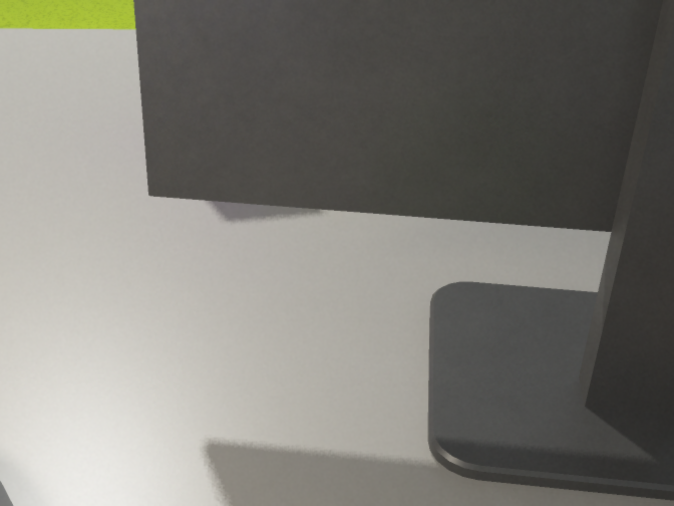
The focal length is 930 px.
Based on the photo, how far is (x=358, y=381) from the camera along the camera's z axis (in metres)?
0.528

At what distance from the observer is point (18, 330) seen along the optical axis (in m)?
0.555

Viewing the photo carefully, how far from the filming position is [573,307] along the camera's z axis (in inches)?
22.90

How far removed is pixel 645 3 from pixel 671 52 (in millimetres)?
31

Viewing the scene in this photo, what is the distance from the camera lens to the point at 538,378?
1.708ft

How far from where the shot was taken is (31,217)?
67.1 centimetres

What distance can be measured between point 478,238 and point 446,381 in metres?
0.178

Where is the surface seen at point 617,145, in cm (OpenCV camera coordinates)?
(13.4, -5.2, 45.2)

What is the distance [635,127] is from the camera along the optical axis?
44.3cm

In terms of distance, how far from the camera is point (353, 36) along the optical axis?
1.429 ft

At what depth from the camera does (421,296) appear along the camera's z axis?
1.979 feet

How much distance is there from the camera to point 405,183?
0.473 m

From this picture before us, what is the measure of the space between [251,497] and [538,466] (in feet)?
0.465

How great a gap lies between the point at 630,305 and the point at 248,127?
0.210 m

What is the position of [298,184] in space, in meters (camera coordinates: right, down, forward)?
(-0.020, -0.035, 0.479)

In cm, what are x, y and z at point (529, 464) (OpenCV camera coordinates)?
(9.5, 10.4, 46.4)
